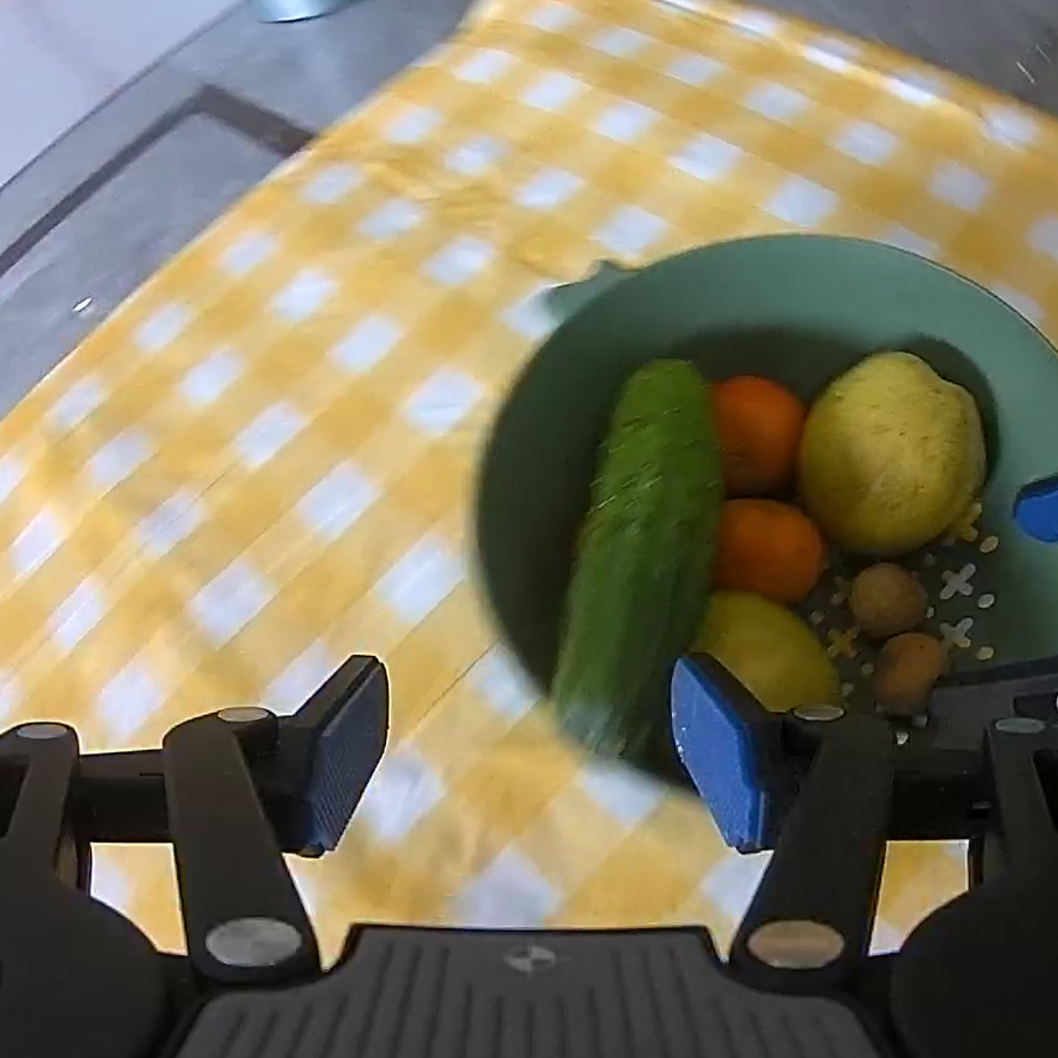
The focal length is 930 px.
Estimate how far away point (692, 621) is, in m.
0.243
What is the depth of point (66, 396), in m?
0.463
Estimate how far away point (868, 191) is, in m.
0.417
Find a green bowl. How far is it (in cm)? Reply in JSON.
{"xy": [787, 312], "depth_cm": 32.7}
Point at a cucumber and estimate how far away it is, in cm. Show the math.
Position in the image: (644, 569)
Endpoints: (578, 545), (712, 573)
Size in pixels = √((712 − 578)² + (573 − 545)²) = 137 px
Physical size ≈ 3.8 cm
Depth = focal length × physical size ÷ size in pixels = 930 × 3.8 ÷ 137 = 25.8 cm
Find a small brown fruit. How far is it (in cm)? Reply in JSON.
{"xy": [884, 598], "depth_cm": 29.1}
